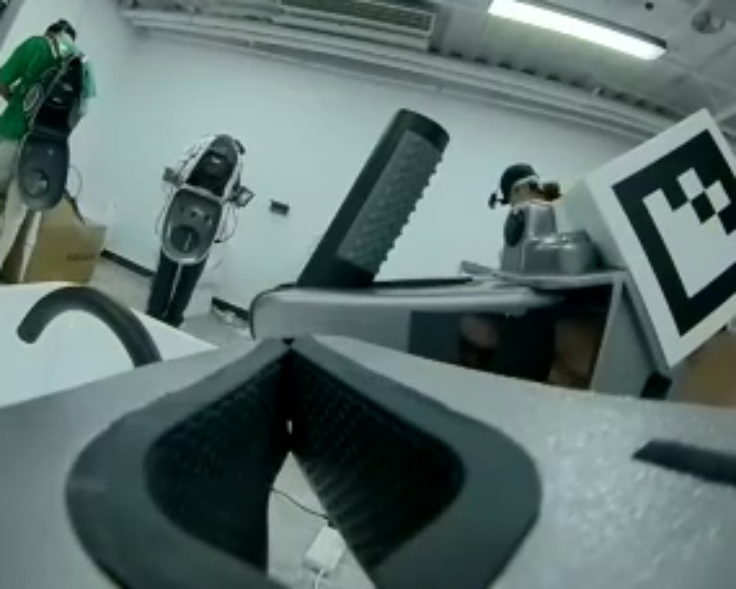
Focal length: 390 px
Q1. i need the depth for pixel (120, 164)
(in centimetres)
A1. Around 344.5 centimetres

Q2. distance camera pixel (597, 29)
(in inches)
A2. Around 78.4 inches

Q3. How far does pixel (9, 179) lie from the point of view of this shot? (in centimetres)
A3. Around 164.2 centimetres

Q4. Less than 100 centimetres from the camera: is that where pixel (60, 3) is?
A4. Nope

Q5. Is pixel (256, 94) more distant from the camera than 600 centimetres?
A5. Nope

